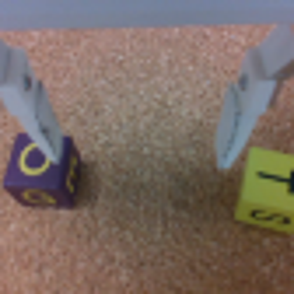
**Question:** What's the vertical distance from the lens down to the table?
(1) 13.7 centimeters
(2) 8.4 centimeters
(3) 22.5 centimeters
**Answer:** 3

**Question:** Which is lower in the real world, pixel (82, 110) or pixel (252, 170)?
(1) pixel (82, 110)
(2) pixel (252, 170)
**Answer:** 1

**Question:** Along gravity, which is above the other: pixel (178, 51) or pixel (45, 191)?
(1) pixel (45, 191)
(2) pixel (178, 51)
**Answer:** 1

